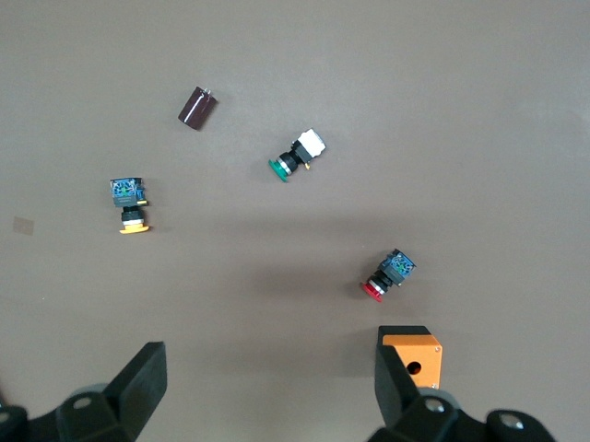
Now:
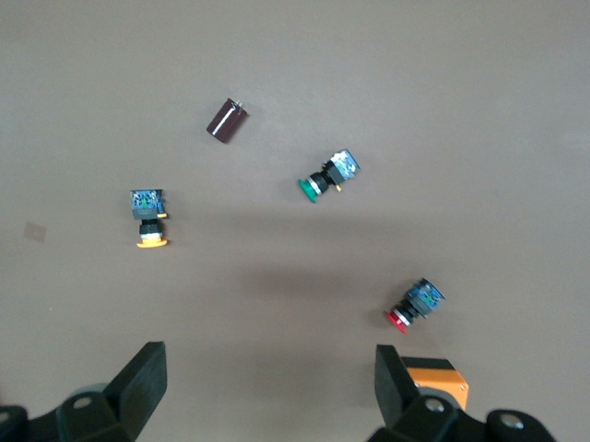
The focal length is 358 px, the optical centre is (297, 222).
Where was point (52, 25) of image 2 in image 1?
[24, 26]
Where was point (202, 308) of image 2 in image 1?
[187, 289]
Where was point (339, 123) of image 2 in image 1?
[305, 105]
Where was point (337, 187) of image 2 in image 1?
[306, 165]
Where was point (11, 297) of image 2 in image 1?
[5, 290]
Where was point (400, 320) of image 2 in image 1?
[376, 290]
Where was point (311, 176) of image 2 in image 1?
[280, 156]
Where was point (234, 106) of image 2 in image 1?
[203, 94]
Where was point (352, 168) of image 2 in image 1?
[319, 147]
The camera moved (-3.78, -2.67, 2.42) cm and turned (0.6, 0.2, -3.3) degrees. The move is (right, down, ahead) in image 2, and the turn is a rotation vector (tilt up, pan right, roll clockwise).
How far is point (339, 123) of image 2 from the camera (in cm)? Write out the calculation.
Match in image 1: (305, 105)
Lens distortion: small
With the camera's turn undone = (305, 105) rotated by (-0.6, -0.2, 3.3) degrees = (310, 110)
Parallax in x = 310 - 339 = -29 px
Pixels from centre = 310 - 297 = 13 px
Depth = (focal length * move right - pixels from centre * move ahead) / parallax = (358 * (-3.78) - 13 * 2.42) / (-29) = (-1353.24 - 31.46) / (-29) = -1384.7 / (-29) = 47.7 cm
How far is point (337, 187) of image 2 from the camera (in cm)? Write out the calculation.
Match in image 1: (306, 165)
Lens distortion: small
With the camera's turn undone = (306, 165) rotated by (-0.6, -0.2, 3.3) degrees = (308, 169)
Parallax in x = 308 - 337 = -29 px
Pixels from centre = 308 - 297 = 11 px
Depth = (focal length * move right - pixels from centre * move ahead) / parallax = (358 * (-3.78) - 11 * 2.42) / (-29) = (-1353.24 - 26.62) / (-29) = -1379.86 / (-29) = 47.6 cm
